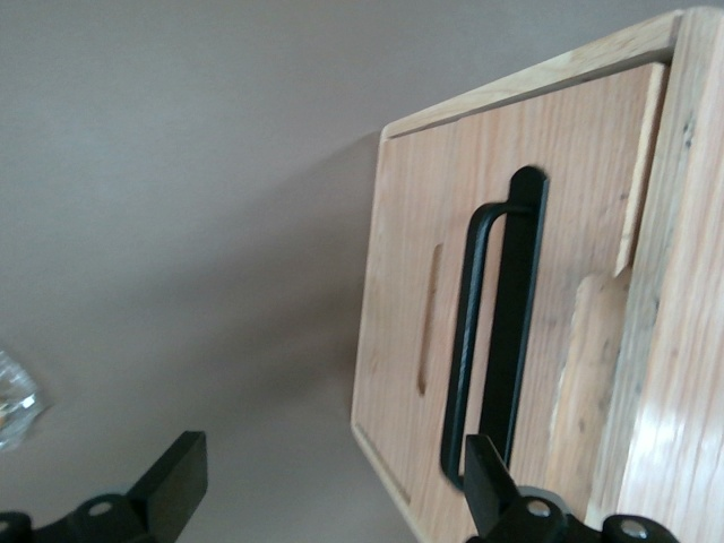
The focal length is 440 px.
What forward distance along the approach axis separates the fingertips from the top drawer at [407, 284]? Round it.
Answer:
0.22 metres
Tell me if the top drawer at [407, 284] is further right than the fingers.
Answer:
yes
